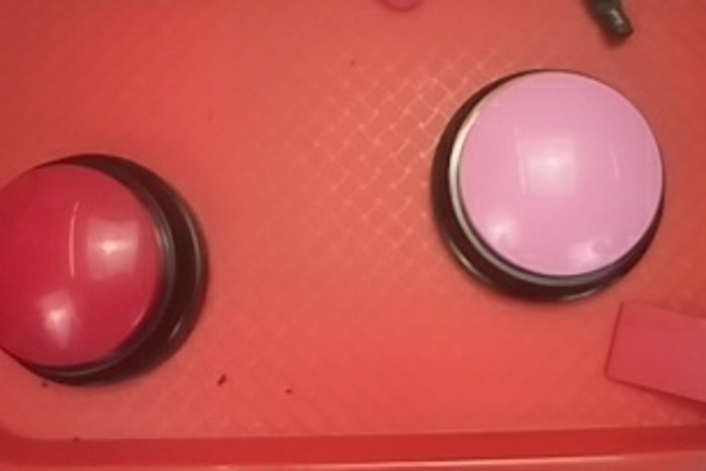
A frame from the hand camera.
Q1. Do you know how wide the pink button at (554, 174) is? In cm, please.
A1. 7.5 cm.

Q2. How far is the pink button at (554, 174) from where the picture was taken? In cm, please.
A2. 26.8 cm.

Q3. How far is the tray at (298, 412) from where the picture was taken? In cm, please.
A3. 29.2 cm.

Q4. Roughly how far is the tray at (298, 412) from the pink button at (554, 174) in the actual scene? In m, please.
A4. 0.131 m.

